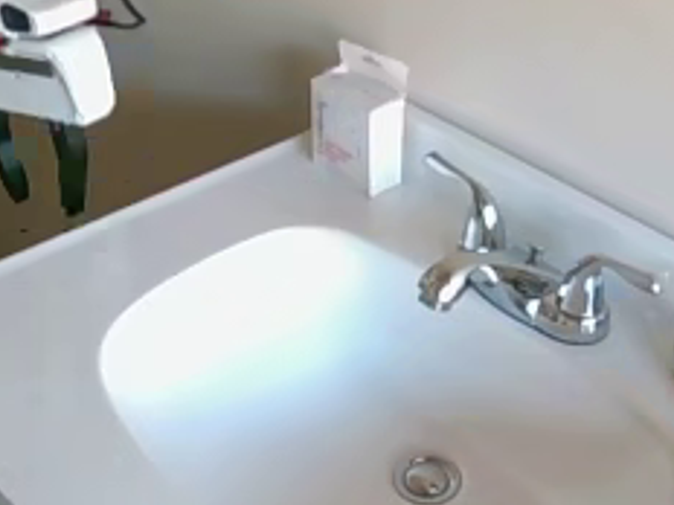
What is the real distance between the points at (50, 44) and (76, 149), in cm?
11.7
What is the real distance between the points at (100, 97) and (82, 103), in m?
0.018
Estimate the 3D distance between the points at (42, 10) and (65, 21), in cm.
2.0
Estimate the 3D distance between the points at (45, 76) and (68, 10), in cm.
6.2
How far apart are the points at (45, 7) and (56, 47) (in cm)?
3.4
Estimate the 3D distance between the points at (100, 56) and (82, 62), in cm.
1.9
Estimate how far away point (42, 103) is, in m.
0.957
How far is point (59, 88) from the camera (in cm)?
93.5
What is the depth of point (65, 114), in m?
0.945
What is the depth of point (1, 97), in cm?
98.8
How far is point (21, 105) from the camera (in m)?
0.976
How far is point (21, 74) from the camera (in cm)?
95.8
